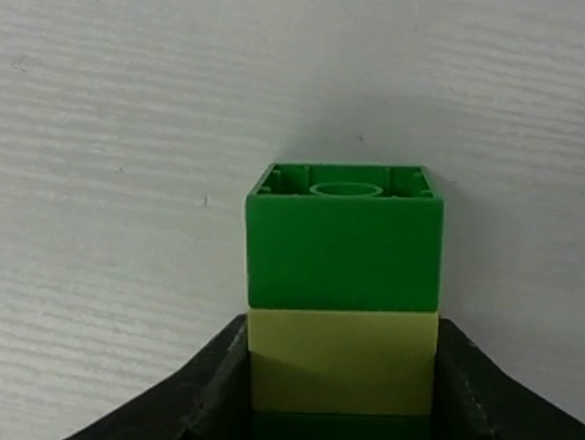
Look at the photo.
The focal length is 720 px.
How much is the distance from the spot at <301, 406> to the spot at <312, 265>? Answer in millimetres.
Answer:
25 mm
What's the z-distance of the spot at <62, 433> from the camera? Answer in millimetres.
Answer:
164 mm
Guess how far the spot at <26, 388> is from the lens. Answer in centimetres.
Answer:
16.2 cm
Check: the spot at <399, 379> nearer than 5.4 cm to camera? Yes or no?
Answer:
no
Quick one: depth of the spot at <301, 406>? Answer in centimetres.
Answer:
12.1 cm
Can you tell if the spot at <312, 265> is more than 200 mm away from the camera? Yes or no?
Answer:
no
